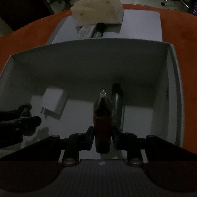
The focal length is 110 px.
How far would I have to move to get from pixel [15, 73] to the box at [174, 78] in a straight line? Roughly 0.326 meters in a straight line.
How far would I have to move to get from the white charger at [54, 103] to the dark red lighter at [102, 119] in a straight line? Roughly 0.170 meters in a straight line.
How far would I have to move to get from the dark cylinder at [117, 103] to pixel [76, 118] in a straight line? Roughly 0.099 meters in a straight line.
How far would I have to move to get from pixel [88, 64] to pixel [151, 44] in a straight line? Roughly 0.119 meters in a straight line.
